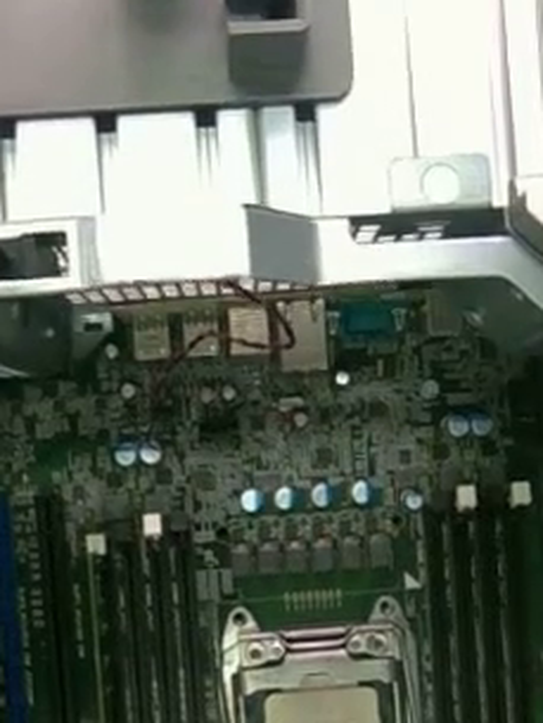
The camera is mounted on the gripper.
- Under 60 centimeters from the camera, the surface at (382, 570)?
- yes
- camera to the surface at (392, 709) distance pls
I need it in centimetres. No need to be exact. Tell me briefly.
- Estimated at 34 centimeters.
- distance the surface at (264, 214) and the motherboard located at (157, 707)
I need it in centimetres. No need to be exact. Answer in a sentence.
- I get 21 centimeters.
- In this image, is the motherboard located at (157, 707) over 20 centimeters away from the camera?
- yes
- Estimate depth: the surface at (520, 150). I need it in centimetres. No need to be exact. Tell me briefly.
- Close to 39 centimeters.
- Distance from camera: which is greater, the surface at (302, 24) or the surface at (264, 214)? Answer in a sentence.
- The surface at (302, 24), it's more distant.
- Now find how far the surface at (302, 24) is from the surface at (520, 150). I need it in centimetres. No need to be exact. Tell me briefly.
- Best guess: 11 centimeters.
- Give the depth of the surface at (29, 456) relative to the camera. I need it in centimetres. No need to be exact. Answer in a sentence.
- The surface at (29, 456) sits about 35 centimeters away.
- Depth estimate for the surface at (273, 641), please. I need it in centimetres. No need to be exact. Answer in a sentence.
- I'd say 35 centimeters.
